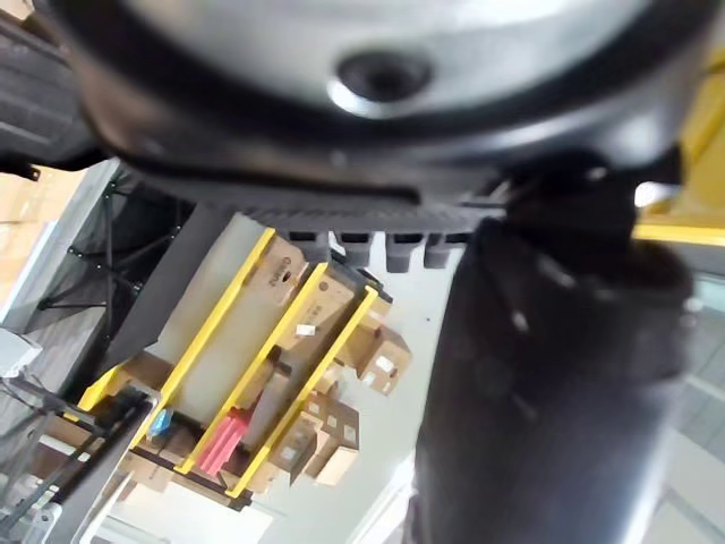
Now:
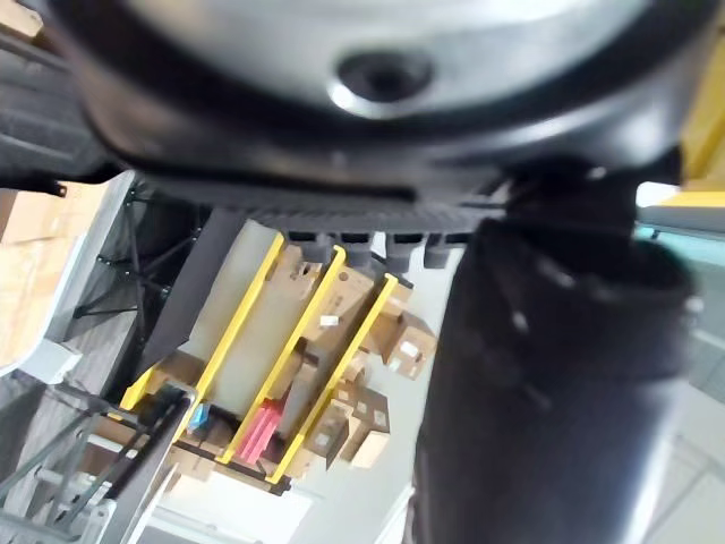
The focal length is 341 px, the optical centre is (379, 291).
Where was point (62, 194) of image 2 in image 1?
[35, 178]
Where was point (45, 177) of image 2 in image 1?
[20, 160]
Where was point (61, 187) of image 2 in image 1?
[35, 171]
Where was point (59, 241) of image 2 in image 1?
[27, 227]
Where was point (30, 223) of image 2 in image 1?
out of view
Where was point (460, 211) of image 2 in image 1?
on the gripper
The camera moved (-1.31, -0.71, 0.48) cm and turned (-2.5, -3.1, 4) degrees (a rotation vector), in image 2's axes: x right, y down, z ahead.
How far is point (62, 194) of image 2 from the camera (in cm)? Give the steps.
Same point in image 1: (35, 178)
Lens distortion: small
With the camera's turn undone = (35, 178) rotated by (2.5, 3.1, -4) degrees = (59, 190)
Disparity in y = 190 - 194 = -4 px, too small to triangulate
Depth: about 48.9 cm
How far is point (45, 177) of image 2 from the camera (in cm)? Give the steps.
Same point in image 1: (20, 160)
Lens distortion: too large to triangulate
Depth: about 44.3 cm
